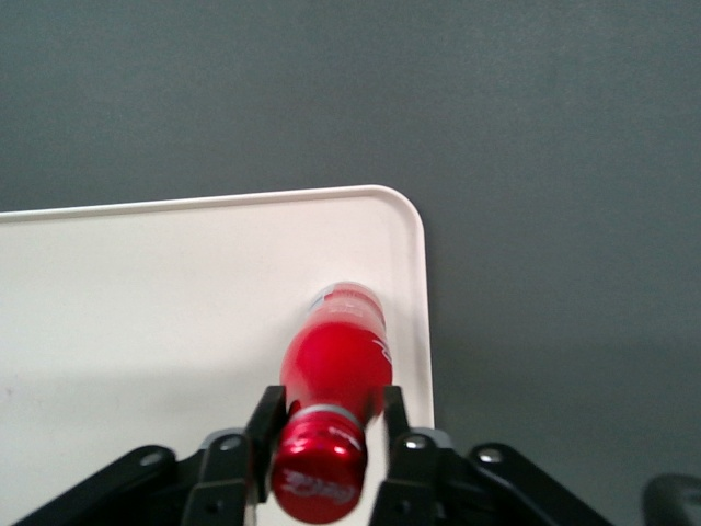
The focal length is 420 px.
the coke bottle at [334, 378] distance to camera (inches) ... 5.8
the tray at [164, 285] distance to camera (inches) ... 11.7
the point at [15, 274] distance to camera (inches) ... 11.7
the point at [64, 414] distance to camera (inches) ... 12.2
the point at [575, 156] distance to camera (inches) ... 11.3
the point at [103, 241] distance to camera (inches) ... 11.6
